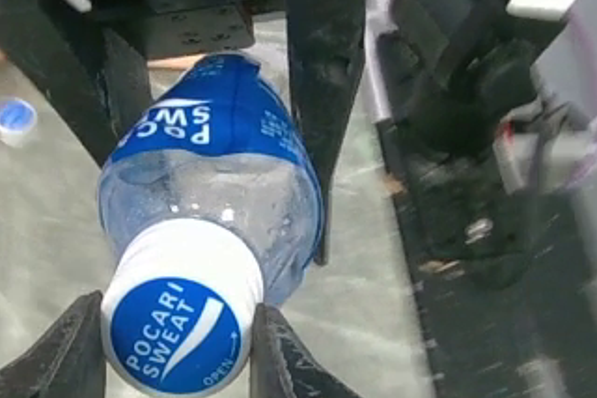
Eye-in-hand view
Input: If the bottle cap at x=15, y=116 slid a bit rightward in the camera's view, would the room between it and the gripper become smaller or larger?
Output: smaller
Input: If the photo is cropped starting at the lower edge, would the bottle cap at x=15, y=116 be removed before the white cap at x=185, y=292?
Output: no
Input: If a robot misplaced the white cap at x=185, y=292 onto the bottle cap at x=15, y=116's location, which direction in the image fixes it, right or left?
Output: right
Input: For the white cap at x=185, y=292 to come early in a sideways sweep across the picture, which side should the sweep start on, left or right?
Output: left
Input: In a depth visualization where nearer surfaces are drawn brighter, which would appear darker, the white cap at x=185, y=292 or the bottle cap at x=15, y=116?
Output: the bottle cap
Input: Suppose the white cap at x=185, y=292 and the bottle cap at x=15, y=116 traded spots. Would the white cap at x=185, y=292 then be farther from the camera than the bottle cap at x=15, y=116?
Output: yes
